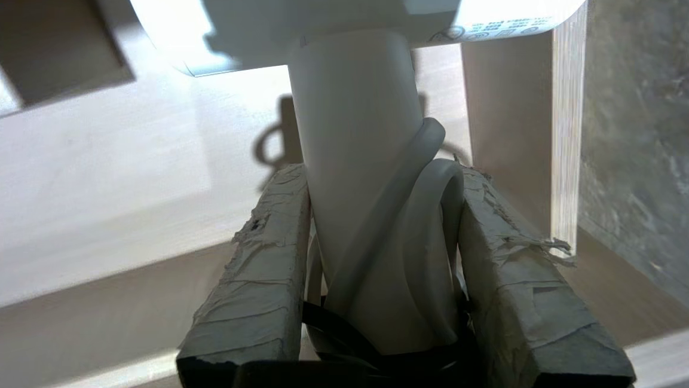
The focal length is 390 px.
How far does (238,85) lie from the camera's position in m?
0.30

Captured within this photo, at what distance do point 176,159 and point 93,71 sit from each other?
0.09 meters

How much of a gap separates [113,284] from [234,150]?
16.4cm

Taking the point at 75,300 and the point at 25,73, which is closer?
the point at 25,73

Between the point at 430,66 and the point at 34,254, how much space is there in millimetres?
378

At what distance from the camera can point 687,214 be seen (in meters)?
0.27

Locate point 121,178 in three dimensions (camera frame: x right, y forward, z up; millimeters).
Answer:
(-185, 318, 13)

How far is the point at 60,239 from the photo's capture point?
32.9 cm

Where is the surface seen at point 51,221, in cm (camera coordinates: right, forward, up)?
(-24.7, 32.2, -2.3)

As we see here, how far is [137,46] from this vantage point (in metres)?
0.29

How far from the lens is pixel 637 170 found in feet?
1.00

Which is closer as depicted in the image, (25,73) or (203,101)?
(25,73)

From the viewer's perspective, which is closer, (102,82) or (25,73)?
(25,73)

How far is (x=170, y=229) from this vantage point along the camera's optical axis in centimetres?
34.1

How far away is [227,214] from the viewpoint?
34.7 centimetres

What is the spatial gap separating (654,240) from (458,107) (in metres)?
0.20

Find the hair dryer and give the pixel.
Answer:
[354, 133]

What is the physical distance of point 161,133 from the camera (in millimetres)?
309
